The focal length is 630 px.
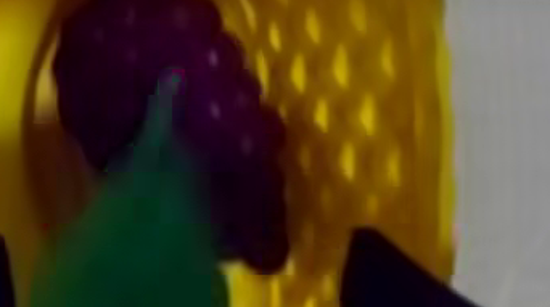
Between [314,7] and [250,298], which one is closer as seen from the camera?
[314,7]

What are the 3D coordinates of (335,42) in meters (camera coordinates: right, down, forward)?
(0.018, -0.032, 0.180)

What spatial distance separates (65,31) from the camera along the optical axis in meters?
0.181

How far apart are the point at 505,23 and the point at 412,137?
0.457 ft

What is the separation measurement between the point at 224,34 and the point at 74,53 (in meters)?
0.045

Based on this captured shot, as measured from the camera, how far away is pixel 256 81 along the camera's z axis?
0.196 meters

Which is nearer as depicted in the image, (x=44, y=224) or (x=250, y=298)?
(x=44, y=224)

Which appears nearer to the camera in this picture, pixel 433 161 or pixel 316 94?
pixel 433 161

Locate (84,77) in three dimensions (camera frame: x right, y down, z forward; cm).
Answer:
(-5.6, -2.2, 17.9)

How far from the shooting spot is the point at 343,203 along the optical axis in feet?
0.622

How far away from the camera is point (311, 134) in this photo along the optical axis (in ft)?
0.637

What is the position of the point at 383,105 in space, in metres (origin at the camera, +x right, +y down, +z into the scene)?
(0.030, -0.013, 0.173)

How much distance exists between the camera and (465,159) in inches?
10.73

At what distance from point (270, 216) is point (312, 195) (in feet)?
0.048

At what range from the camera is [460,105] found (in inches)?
10.58

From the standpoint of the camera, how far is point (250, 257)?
0.658 feet

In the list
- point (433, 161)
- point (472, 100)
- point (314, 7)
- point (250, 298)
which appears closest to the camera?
point (433, 161)

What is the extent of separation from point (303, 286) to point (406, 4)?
0.331 ft

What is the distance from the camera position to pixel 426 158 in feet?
0.533

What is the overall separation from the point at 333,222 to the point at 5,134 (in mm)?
107

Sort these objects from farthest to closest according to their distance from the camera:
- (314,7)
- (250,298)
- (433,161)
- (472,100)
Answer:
(472,100) > (250,298) > (314,7) > (433,161)

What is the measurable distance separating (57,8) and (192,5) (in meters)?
0.045

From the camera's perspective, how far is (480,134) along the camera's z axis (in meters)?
0.273
